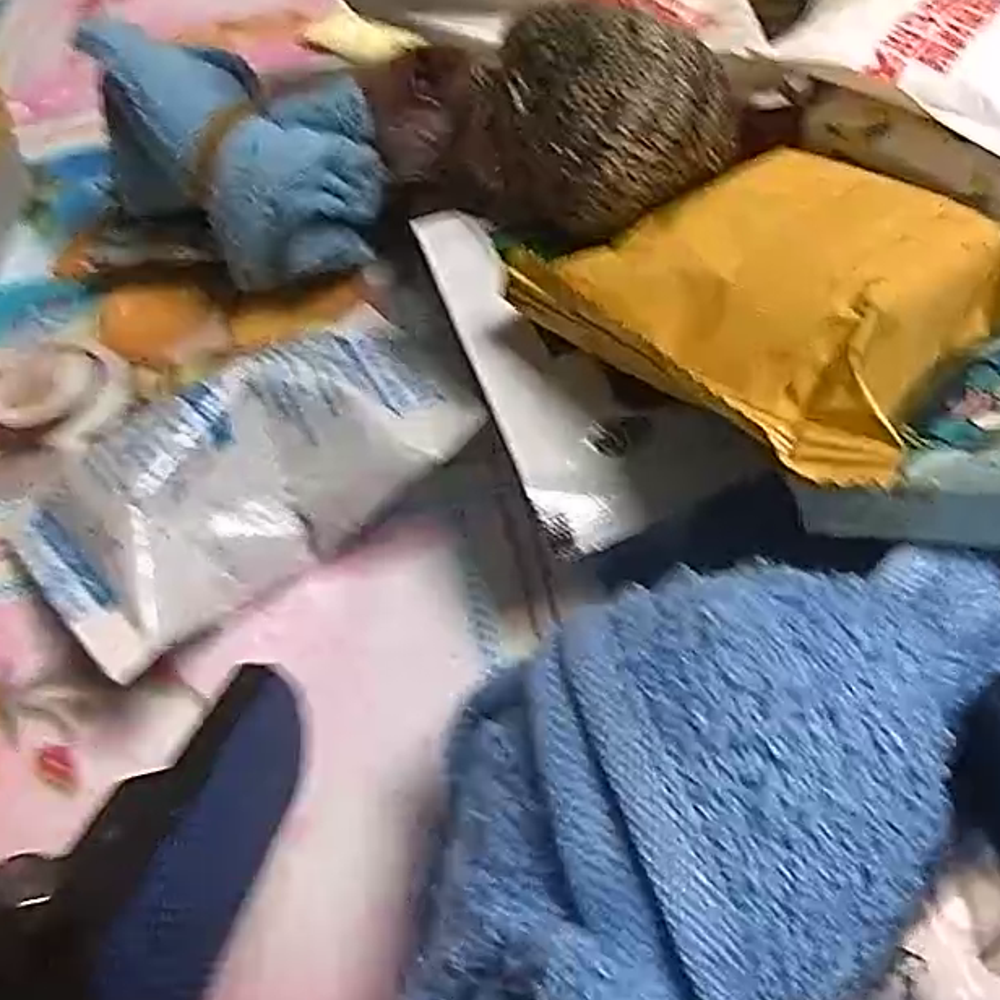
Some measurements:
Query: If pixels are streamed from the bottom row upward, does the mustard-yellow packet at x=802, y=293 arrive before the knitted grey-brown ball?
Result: Yes
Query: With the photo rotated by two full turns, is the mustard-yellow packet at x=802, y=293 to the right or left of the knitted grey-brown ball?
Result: Right
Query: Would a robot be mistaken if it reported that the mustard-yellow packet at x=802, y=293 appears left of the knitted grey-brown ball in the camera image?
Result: Yes
